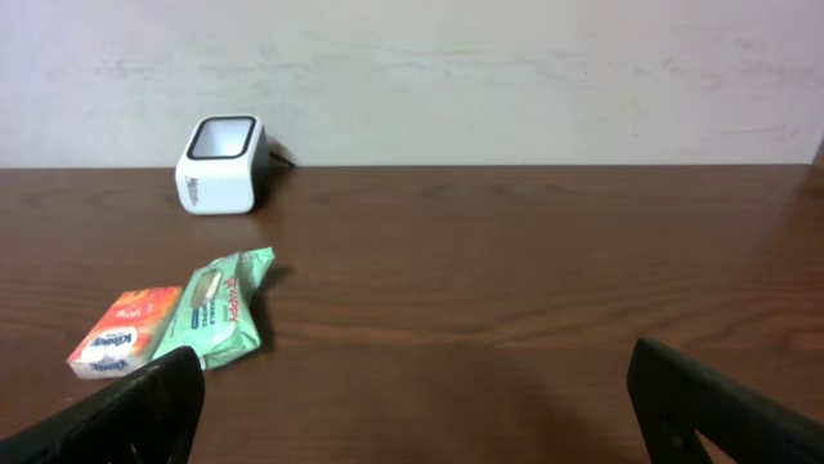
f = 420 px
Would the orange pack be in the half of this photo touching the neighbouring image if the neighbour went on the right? no
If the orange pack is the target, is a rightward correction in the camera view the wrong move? yes
